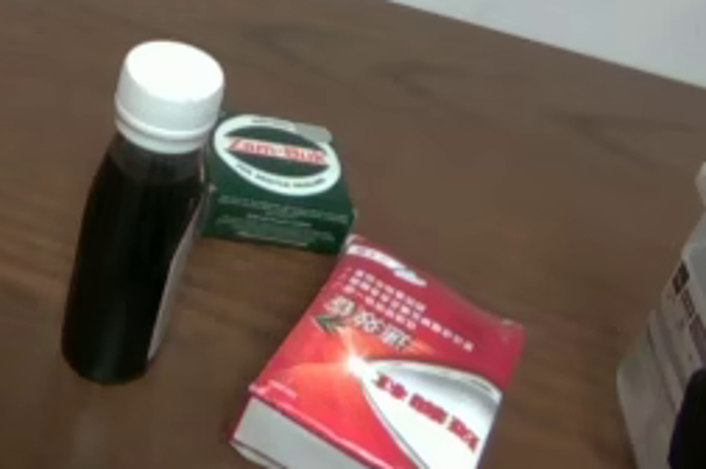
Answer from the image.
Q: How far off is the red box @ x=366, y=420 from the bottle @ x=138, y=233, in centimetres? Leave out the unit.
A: 8.8
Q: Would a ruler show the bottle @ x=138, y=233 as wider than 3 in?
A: No.
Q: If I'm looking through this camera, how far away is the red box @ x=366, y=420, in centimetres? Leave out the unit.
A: 26.8
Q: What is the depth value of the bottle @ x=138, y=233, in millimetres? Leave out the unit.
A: 267
